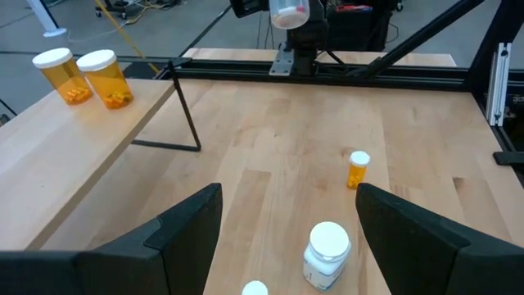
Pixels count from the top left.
### Suppose a hand presses on the camera-view right side of the orange pill bottle located at 97,64 and shoves it sideways; will the orange pill bottle located at 97,64 go away from the gripper or toward the gripper?
a: toward the gripper b: away from the gripper
b

### Would tapping the orange pill bottle located at 97,64 from the right move it closer to the middle of the image?
a: yes b: no
b

### Viewing the camera frame correctly, on which side of the gripper is the white cap located at 55,56, right or left?
a: left b: right
a

